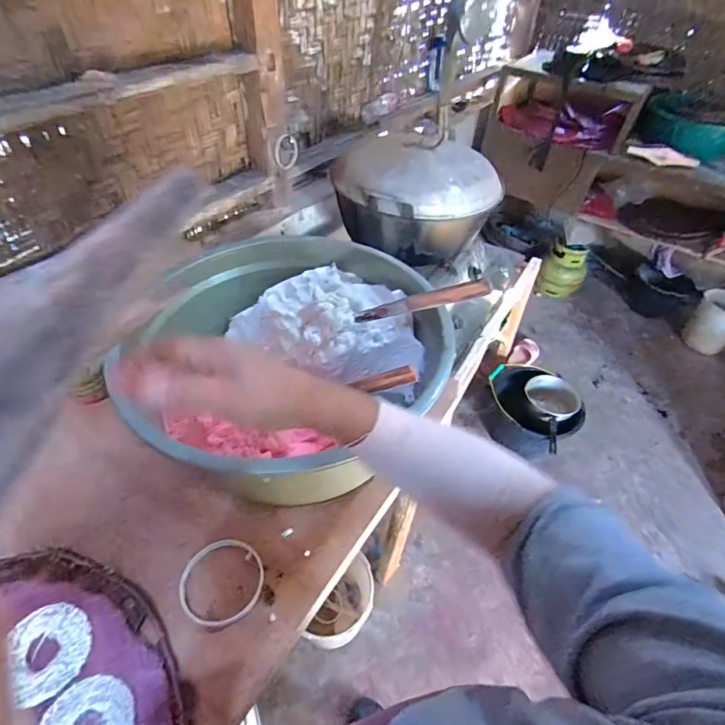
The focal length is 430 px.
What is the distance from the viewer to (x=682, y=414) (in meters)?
1.671

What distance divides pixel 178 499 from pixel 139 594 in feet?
0.378

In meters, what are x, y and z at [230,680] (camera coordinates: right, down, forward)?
(-0.130, 0.315, 0.426)

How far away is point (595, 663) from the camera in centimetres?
22.8

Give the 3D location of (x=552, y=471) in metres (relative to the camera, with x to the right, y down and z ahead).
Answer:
(0.638, 0.368, 1.448)

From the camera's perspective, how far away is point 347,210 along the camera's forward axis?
109.4 cm

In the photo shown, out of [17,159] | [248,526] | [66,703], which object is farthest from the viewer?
[17,159]

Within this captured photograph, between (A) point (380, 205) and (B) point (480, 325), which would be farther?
(B) point (480, 325)

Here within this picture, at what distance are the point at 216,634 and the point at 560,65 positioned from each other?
7.067 ft

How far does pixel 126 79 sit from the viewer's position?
0.808 meters

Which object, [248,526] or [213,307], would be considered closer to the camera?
[248,526]

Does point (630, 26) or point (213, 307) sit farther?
point (630, 26)

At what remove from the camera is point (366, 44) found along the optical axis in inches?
51.47

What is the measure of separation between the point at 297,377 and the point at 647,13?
2.259 metres

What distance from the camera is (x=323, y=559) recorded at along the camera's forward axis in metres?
0.517

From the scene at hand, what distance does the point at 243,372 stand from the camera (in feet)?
0.911

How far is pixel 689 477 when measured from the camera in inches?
60.30

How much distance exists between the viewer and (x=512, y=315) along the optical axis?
148.7cm

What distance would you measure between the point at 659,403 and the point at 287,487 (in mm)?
1716

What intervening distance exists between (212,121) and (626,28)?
1.757 meters

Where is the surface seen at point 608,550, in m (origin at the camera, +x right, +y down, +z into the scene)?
(0.158, 0.121, 0.277)

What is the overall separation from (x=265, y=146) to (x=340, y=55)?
384 mm

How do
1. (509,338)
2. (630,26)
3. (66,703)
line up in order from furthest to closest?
(630,26)
(509,338)
(66,703)
